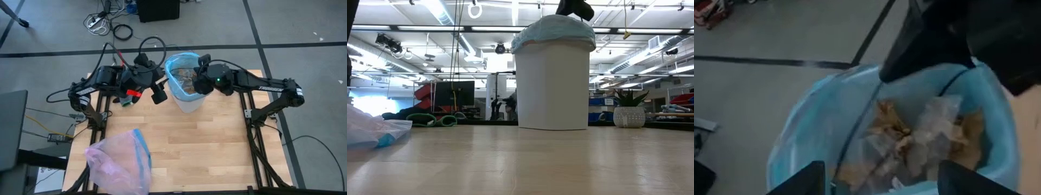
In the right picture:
- range to the trash seen at (917, 138): 35.3 centimeters
- the trash seen at (917, 138) sideways distance from gripper: right by 5.8 centimeters
